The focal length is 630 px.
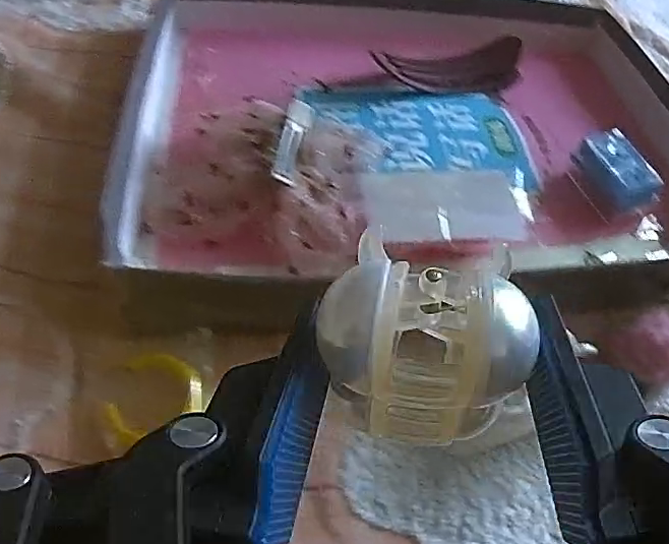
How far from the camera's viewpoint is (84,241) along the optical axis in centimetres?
26.0

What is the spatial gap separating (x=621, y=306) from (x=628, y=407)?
0.204 meters

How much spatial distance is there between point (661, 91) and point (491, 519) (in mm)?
279

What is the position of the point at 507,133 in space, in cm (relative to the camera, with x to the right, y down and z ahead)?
(9.6, -7.6, 33.3)

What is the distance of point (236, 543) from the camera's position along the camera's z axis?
0.074 m

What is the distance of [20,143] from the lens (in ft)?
0.942

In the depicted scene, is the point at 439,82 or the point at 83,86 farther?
the point at 439,82

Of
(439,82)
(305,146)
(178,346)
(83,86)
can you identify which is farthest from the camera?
(439,82)

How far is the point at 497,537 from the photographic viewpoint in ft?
0.687

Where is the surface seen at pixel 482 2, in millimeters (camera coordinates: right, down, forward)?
(96, -177, 379)

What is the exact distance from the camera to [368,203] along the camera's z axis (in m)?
0.267

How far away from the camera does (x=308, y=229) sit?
0.843 ft

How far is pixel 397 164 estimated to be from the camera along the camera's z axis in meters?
0.308

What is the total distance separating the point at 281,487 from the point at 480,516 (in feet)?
0.505

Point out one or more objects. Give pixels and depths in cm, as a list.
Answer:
- small blue cube [616,167]: 29.3 cm
- blue printed card [424,137]: 32.2 cm
- pink fuzzy pom [652,336]: 23.4 cm

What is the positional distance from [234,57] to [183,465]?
0.315 meters

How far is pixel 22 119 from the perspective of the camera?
0.296m

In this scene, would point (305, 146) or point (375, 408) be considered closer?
point (375, 408)
